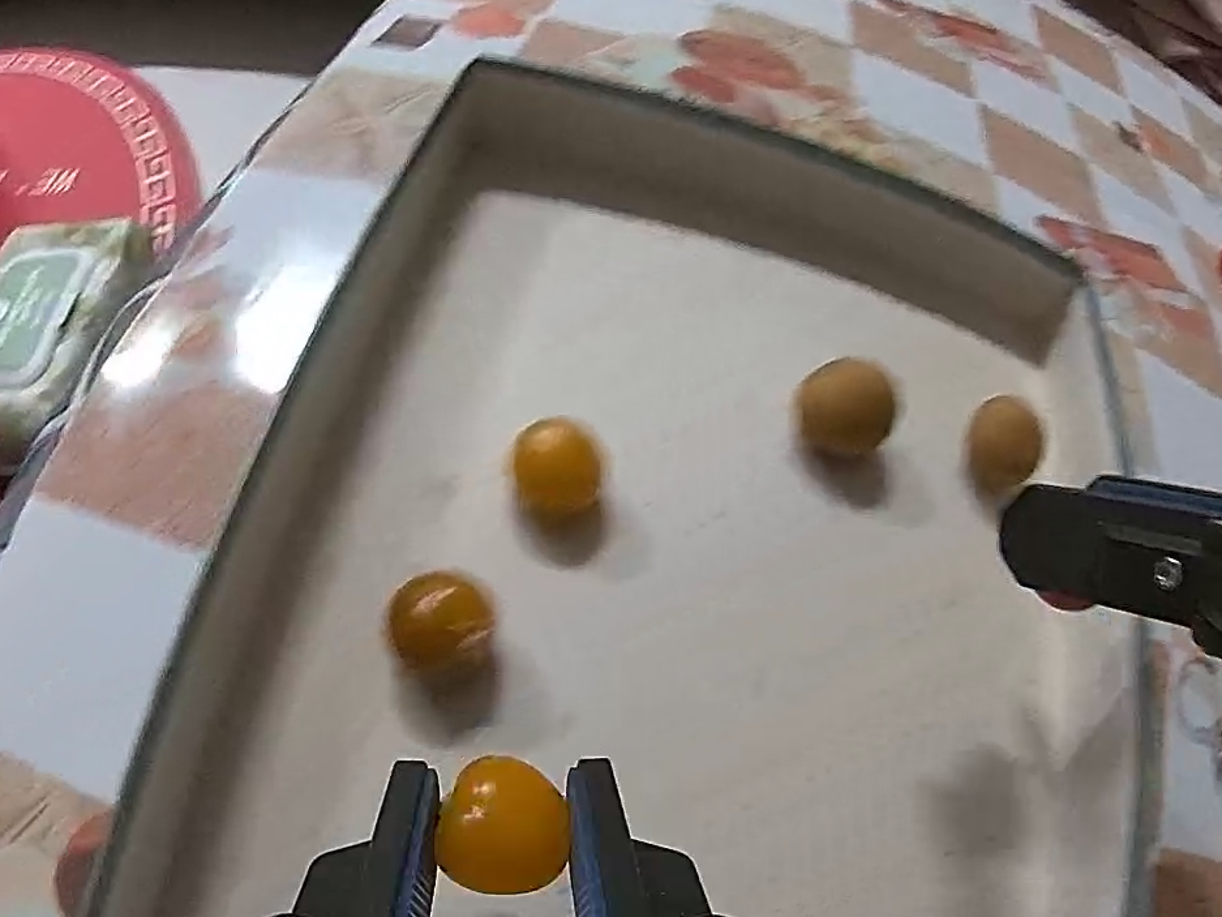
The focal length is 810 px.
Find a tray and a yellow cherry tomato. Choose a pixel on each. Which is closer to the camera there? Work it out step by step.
Tray: pixel (890, 754), depth: about 16.9 cm
Yellow cherry tomato: pixel (498, 818), depth: about 11.2 cm
Comparison: 11.2 < 16.9
Closer: yellow cherry tomato
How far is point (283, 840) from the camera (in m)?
0.15
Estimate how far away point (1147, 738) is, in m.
0.14
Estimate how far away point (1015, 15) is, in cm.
33.4
